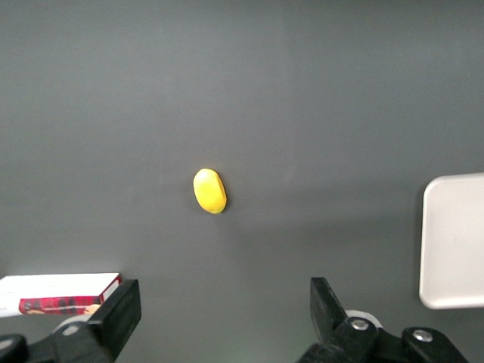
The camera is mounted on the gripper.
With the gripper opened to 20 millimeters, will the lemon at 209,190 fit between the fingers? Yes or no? No
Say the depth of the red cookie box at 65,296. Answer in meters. Approximately 0.53 meters
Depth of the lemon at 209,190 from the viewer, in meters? Approximately 0.51 meters
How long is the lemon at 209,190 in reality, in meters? Approximately 0.09 meters
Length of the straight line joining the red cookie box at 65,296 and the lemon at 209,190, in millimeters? Approximately 325 millimeters
